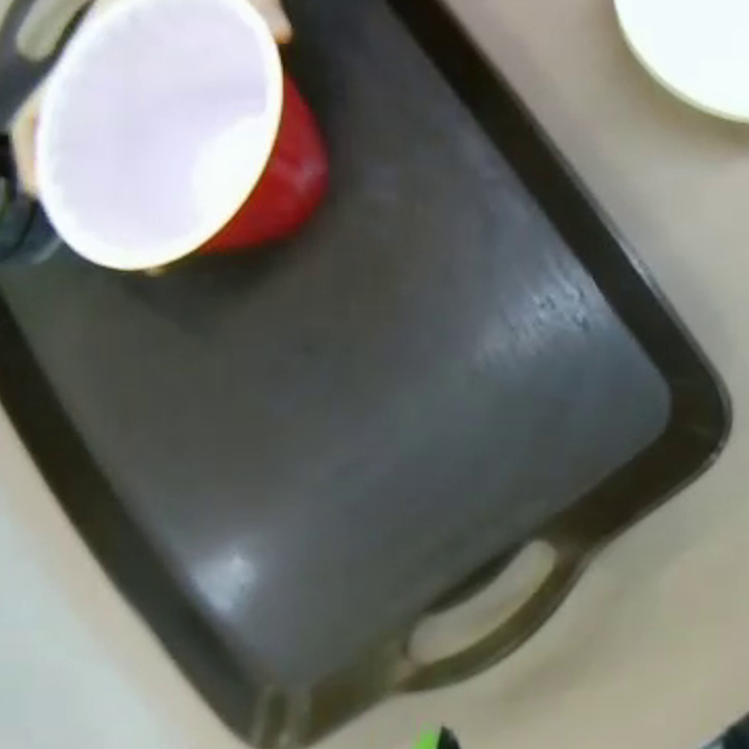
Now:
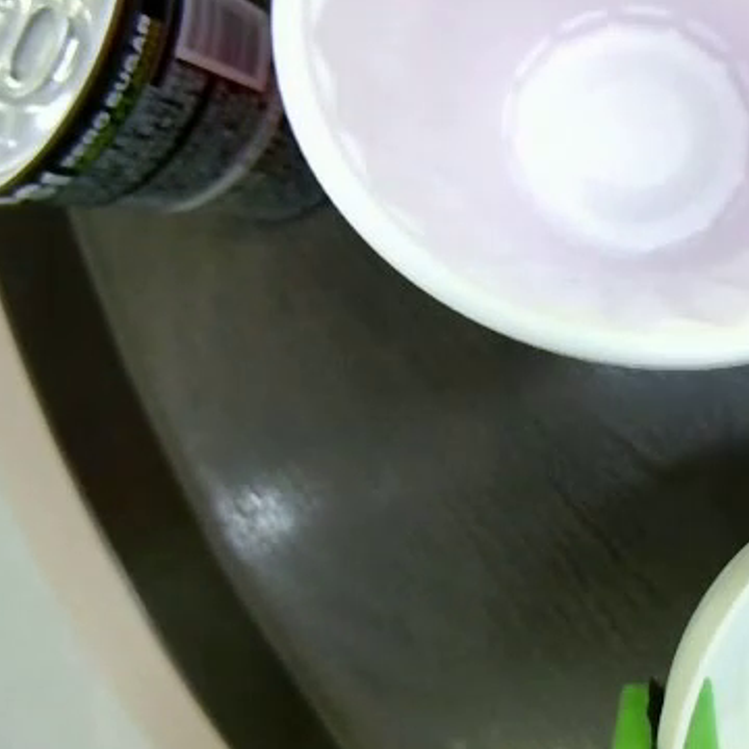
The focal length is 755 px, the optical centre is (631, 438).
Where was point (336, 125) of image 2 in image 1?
[64, 206]
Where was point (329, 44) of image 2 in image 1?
[62, 176]
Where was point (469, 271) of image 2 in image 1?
[105, 245]
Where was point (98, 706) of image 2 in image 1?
[44, 597]
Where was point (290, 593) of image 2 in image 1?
[137, 478]
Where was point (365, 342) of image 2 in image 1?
[154, 318]
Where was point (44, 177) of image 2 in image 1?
out of view
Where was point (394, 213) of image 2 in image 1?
[83, 231]
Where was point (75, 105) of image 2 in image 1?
out of view
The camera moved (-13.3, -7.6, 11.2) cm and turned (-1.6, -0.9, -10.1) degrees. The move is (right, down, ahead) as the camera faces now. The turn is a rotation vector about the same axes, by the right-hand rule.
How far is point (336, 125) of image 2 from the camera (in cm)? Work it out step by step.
In image 1: (64, 206)
Lens distortion: too large to triangulate
Depth by eye ≈ 8.1 cm
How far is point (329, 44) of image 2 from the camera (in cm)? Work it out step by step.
In image 1: (62, 176)
Lens distortion: too large to triangulate
Depth by eye ≈ 8.2 cm
